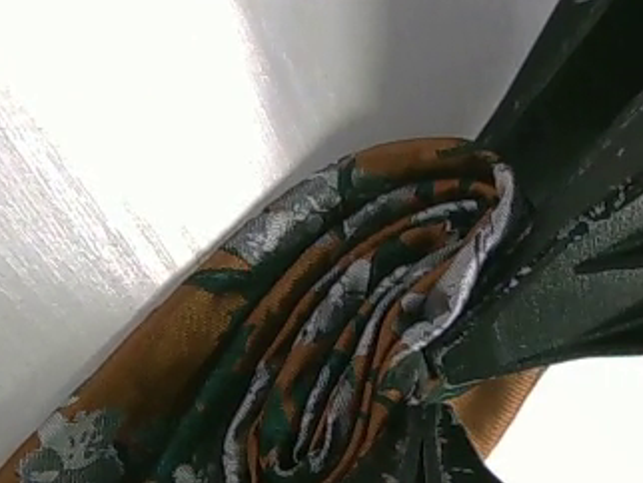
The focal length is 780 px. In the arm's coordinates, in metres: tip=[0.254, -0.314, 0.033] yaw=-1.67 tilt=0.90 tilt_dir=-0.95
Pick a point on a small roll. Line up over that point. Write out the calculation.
Small roll: pixel (360, 324)
Spot straight below the gripper: (334, 377)
Offset right in the picture ≈ -0.010 m, ignoring height (the point only appears right of the landing spot because of the viewpoint)
Offset up in the picture ≈ 0.019 m
Picture right, in the arm's axes = (cos(yaw), sin(yaw)) = (cos(-1.67), sin(-1.67)) = (-0.099, -0.995)
Picture up, in the arm's axes = (-sin(yaw), cos(yaw)) = (0.995, -0.099)
Move = offset right · picture right + offset up · picture up = -0.010 · (-0.099, -0.995) + 0.019 · (0.995, -0.099) = (0.020, 0.008) m
Target = tip + move = (0.254, -0.314) + (0.020, 0.008) = (0.274, -0.306) m
Length of the move = √(0.020² + 0.008²) = 0.022 m
Lined up to begin with (within 0.02 m)? 0.022 ≥ 0.02, so no
